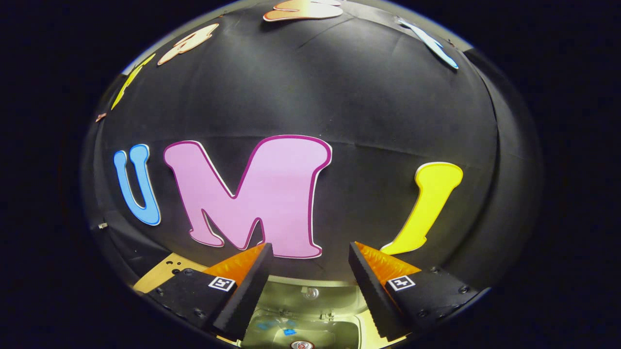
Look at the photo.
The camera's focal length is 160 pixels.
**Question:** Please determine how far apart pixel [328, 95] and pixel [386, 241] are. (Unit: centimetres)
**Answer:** 35.4 centimeters.

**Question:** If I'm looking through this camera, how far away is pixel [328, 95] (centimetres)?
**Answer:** 19.9 centimeters.

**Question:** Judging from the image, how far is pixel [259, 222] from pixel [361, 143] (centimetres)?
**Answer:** 24.0 centimeters.

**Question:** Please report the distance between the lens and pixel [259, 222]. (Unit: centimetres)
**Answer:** 27.7 centimeters.

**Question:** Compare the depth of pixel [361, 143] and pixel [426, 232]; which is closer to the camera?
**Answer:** Pixel [361, 143].

